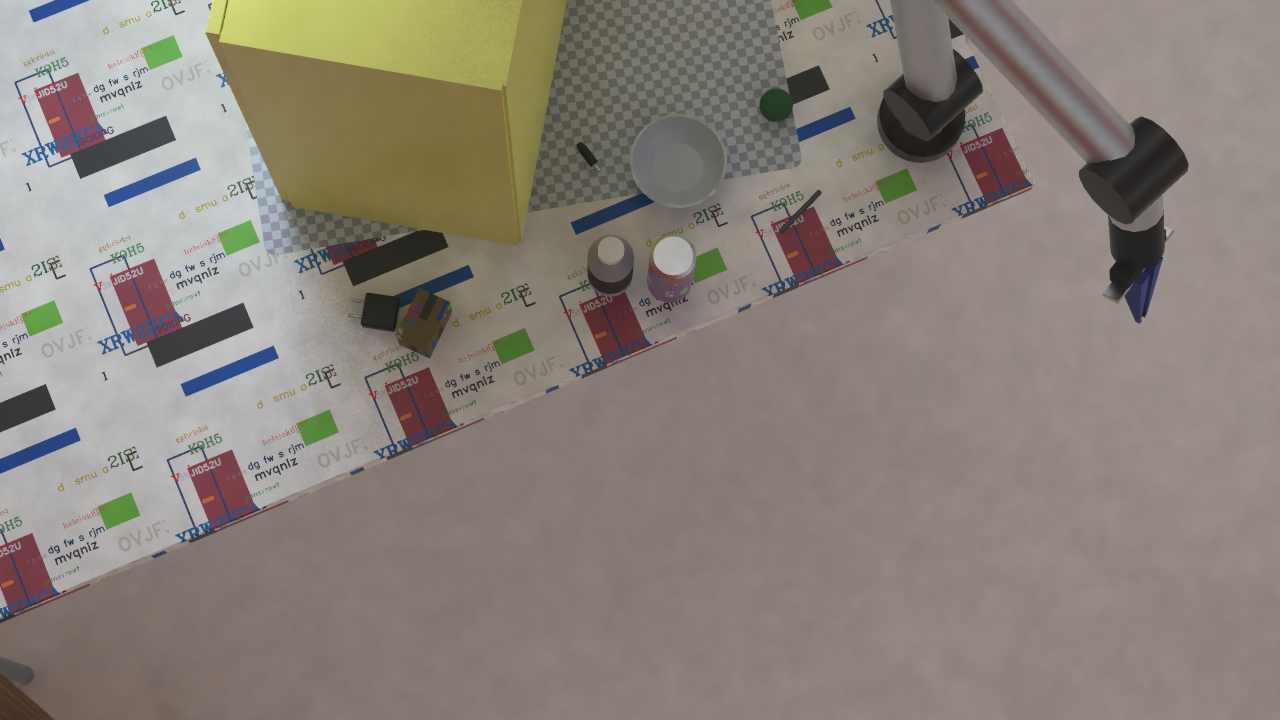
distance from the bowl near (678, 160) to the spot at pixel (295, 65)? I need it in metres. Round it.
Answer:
0.7 m
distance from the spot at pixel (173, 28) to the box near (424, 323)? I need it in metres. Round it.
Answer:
0.5 m
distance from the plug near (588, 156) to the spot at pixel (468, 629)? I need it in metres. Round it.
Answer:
1.0 m
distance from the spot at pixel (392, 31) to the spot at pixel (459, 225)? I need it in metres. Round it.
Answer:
0.6 m
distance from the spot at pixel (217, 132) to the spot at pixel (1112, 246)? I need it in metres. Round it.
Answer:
1.1 m
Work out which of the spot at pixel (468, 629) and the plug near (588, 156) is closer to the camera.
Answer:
the plug near (588, 156)
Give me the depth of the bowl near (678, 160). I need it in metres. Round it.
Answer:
3.1 m
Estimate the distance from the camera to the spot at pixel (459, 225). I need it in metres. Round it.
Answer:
3.0 m
